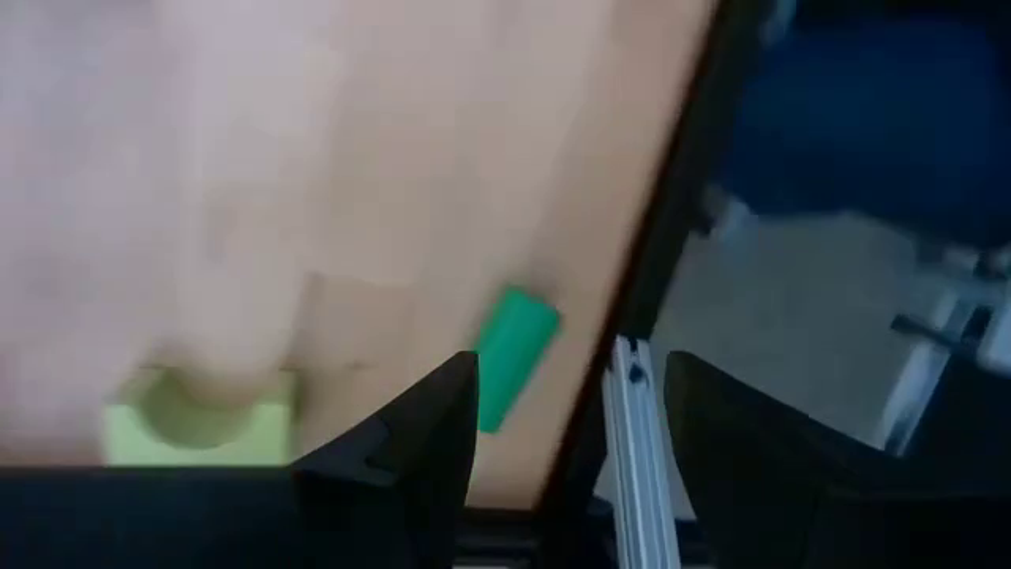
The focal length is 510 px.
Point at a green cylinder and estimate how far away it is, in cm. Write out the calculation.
Position in the image: (522, 326)
Edges: (477, 345), (528, 375)
Span in the image = sqrt((528 - 477)^2 + (375 - 345)^2) = 59 px
True span ≈ 2.6 cm
Distance = focal length * true span / span in the image = 510 * 2.6 / 59 = 22.5 cm
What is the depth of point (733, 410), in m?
0.08
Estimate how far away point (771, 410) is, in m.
0.08
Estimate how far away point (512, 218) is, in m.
0.23
